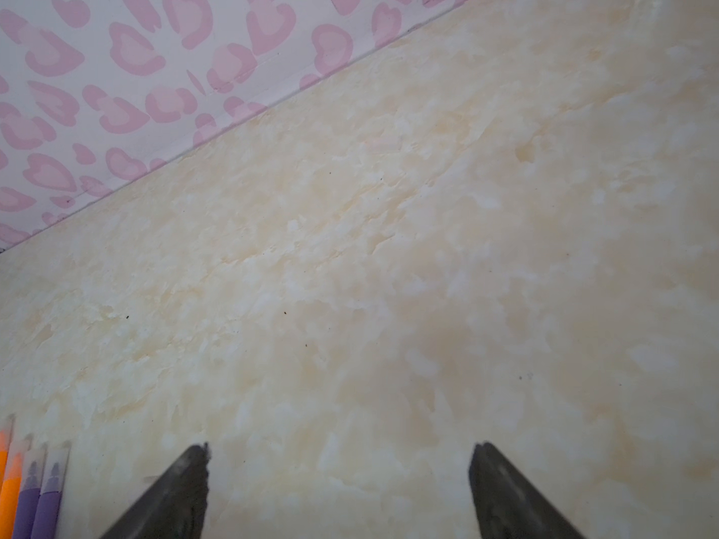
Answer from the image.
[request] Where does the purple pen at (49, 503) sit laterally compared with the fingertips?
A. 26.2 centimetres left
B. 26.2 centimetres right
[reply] A
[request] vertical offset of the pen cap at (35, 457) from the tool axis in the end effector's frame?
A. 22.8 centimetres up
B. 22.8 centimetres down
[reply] B
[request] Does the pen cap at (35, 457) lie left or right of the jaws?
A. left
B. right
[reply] A
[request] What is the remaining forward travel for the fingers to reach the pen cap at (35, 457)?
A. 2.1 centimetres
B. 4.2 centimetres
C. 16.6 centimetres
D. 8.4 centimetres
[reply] C
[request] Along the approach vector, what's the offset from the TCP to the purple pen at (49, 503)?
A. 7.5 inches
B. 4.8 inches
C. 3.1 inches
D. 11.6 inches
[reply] B
